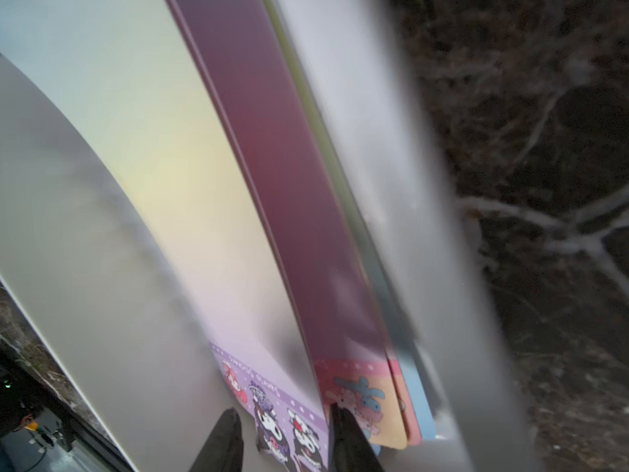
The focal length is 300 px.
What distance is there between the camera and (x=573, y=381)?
11.4 centimetres

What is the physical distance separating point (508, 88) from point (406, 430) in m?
0.117

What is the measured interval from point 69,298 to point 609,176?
196 millimetres

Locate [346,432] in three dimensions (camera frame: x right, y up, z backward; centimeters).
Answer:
(0.8, -4.9, -7.9)

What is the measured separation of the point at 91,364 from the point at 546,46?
19.7 cm

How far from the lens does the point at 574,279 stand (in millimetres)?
106

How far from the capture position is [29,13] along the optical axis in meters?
0.082

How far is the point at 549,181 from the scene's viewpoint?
0.101 metres

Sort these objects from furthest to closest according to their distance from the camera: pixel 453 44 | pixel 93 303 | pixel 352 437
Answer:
pixel 93 303 → pixel 453 44 → pixel 352 437

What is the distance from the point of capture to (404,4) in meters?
0.100

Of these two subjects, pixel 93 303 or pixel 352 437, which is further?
pixel 93 303

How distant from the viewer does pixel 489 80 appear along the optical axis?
3.89 inches

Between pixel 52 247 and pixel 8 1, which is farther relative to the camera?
pixel 52 247

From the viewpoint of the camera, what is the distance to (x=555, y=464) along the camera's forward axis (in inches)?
4.91

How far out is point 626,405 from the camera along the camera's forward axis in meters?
0.110

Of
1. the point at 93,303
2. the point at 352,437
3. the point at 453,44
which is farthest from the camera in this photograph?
the point at 93,303

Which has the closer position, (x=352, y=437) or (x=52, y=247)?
(x=352, y=437)

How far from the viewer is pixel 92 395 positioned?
11.9 centimetres

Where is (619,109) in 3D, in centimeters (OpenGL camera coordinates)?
(8.1, 3.2, -9.1)

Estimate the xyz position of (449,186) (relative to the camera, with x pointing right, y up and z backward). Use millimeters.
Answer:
(46, 16, -110)

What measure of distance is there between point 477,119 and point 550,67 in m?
0.020

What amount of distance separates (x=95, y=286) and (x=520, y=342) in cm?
17.8

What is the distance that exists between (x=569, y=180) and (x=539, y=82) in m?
0.028
